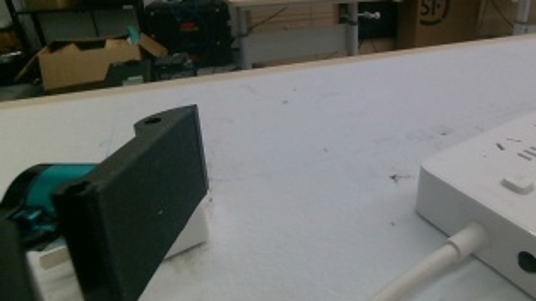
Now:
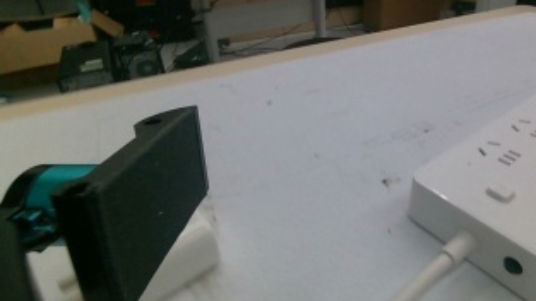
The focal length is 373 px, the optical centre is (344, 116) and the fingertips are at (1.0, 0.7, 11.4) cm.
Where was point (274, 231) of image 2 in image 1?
[270, 216]
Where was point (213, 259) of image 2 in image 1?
[201, 237]
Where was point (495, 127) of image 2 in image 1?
[517, 125]
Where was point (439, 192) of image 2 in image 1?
[448, 180]
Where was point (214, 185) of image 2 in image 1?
[216, 171]
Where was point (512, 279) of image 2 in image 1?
[528, 279]
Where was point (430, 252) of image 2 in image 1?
[434, 245]
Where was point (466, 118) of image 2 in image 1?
[488, 124]
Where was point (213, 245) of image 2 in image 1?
[203, 225]
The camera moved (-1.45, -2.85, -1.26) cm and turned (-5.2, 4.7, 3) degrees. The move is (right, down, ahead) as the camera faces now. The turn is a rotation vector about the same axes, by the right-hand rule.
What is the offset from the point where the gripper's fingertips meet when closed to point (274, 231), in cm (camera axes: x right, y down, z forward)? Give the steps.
Match in image 1: (270, 216)
Lens distortion: small
With the camera's turn undone = (270, 216) rotated by (5.2, -4.7, -3) degrees = (244, 187)
Disparity in y = 187 - 231 = -44 px
Pixels from centre = 187 - 116 = 71 px
Depth = (focal length × move down - pixels from centre × move ahead) / disparity = (373 × (-2.85) - 71 × (-1.26)) / (-44) = (-1063.05 - (-89.46)) / (-44) = -973.59 / (-44) = 22.1 cm
Right of the camera = (x - centre x) × depth / focal length = (274 - 344) × 22.1 / 373 = -4.1 cm
Down from the camera = (y - centre y) × depth / focal length = (231 - 116) × 22.1 / 373 = 6.8 cm
From the fingertips = (right, down, depth) - fingertips = (-4.1, 6.8, 22.1) - (1.0, 0.7, 11.4) = (-5.1, 6.1, 10.7) cm
If I closed now, would that point be between the fingertips? no
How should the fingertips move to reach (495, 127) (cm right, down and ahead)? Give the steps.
Match in image 1: (517, 125)
Lens distortion: small
With the camera's turn undone = (517, 125) rotated by (5.2, -4.7, -3) degrees = (481, 83)
Disparity in y = 83 - 127 = -44 px
Pixels from centre = 83 - 116 = -33 px
Depth = (focal length × move down - pixels from centre × move ahead) / disparity = (373 × (-2.85) - (-33) × (-1.26)) / (-44) = (-1063.05 - 41.58) / (-44) = -1104.63 / (-44) = 25.1 cm
Right of the camera = (x - centre x) × depth / focal length = (495 - 344) × 25.1 / 373 = 10.2 cm
Down from the camera = (y - centre y) × depth / focal length = (127 - 116) × 25.1 / 373 = 0.7 cm
From the fingertips = (right, down, depth) - fingertips = (10.2, 0.7, 25.1) - (1.0, 0.7, 11.4) = (9.2, 0.0, 13.7) cm
If I closed now, would that point be between the fingertips? no
